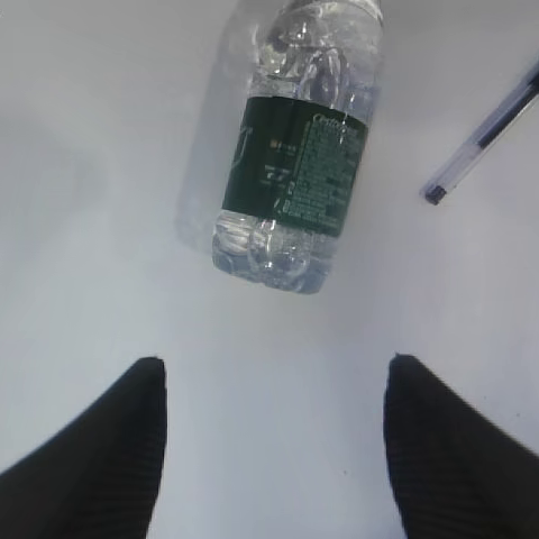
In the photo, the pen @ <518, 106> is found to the right of the gripper.
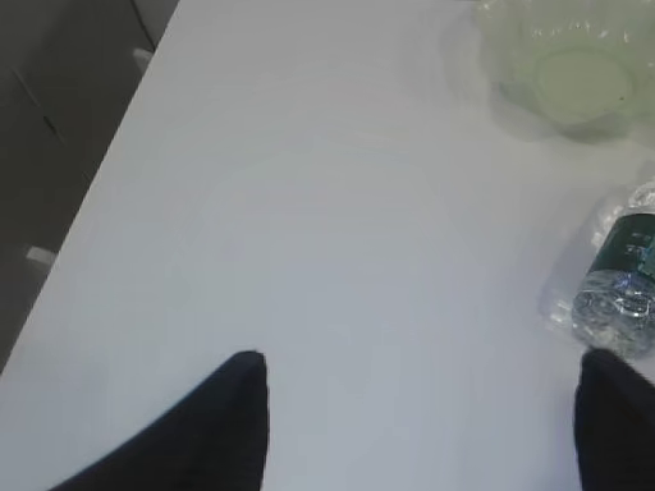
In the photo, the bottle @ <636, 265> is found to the right of the gripper.
